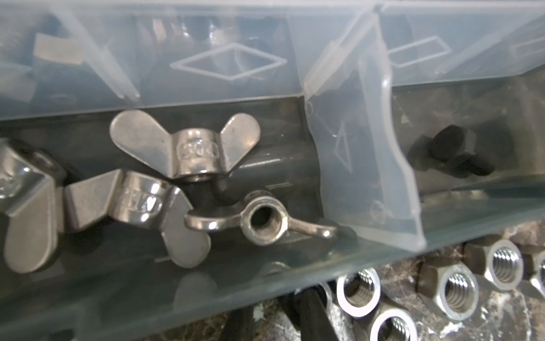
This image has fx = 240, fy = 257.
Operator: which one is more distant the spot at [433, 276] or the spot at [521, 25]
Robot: Between the spot at [433, 276] and the spot at [521, 25], the more distant from the lens is the spot at [433, 276].
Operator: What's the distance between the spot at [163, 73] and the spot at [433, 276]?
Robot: The direct distance between the spot at [163, 73] and the spot at [433, 276] works out to 140 mm.
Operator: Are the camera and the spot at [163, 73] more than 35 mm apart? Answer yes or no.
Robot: Yes
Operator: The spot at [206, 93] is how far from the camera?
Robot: The depth of the spot at [206, 93] is 96 mm.
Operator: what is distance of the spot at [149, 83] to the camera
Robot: The spot at [149, 83] has a depth from the camera of 82 mm.
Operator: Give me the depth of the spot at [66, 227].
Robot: The spot at [66, 227] has a depth from the camera of 83 mm.
